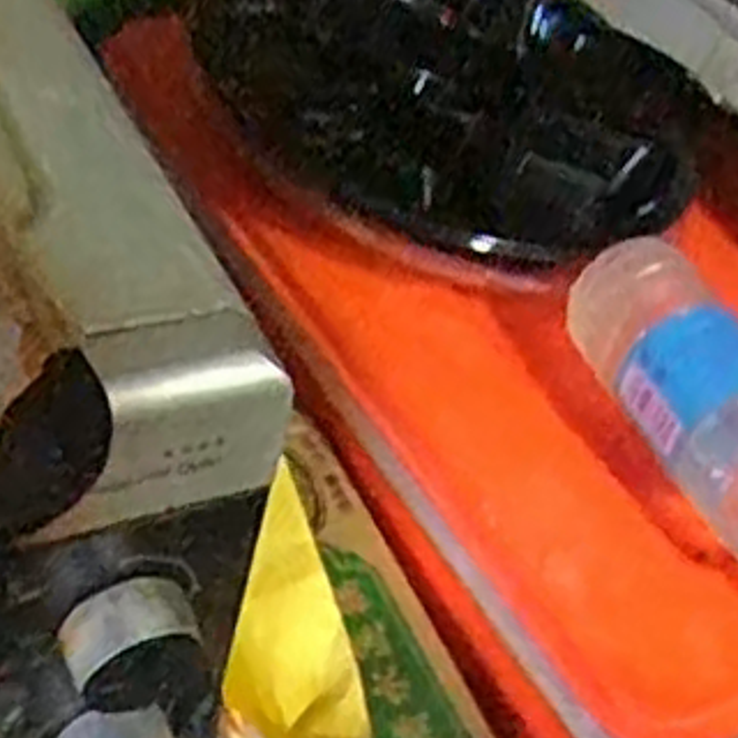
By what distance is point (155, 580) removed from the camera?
36.9cm

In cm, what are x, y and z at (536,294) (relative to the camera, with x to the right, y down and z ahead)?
(7.5, -3.3, 58.7)

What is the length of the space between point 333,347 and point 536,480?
0.110 meters

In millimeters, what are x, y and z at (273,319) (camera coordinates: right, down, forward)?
(-44, -22, 587)

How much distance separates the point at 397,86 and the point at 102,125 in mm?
365

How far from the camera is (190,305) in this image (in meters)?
0.341

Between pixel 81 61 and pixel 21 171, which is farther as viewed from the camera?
pixel 81 61

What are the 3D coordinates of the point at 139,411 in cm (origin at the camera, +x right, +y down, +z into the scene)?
(-5.8, 1.1, 32.4)

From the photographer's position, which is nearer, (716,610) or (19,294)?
(19,294)

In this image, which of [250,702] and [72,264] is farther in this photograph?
[250,702]

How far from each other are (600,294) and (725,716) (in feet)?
0.612

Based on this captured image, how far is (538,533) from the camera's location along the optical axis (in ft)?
1.627

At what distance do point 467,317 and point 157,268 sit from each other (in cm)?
25.3

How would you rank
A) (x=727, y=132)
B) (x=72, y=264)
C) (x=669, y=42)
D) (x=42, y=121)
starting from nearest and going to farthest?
(x=72, y=264), (x=42, y=121), (x=727, y=132), (x=669, y=42)

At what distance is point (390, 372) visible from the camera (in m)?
0.551

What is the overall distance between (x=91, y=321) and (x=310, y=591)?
0.660ft

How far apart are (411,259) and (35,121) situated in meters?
0.238

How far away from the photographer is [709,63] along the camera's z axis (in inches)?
28.09

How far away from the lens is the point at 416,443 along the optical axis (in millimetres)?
524

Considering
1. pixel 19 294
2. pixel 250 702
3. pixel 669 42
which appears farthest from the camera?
pixel 669 42

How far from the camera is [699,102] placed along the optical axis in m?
0.700

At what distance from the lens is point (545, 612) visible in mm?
473

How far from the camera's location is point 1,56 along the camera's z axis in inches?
15.87
